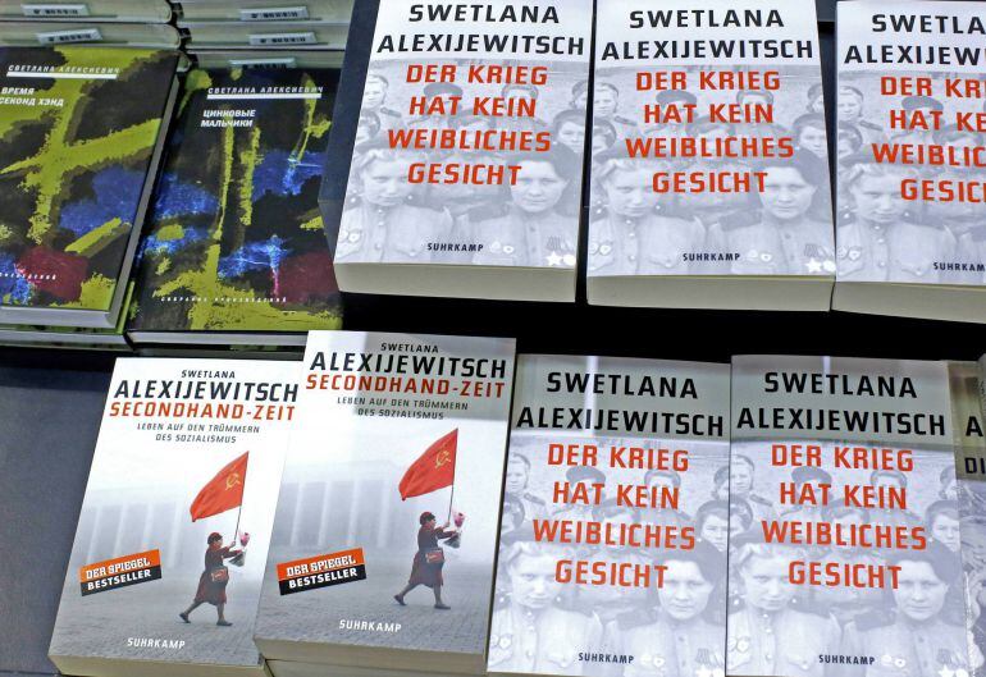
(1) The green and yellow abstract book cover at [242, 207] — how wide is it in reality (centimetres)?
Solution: ~10.7 centimetres
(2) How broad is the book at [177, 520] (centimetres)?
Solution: ~10.7 centimetres
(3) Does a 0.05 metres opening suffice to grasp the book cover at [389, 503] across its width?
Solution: no
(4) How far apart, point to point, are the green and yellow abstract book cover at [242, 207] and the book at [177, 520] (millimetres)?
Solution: ~218 millimetres
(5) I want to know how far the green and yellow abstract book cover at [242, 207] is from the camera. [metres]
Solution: ~1.107 metres
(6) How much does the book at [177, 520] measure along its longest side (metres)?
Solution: ~0.187 metres
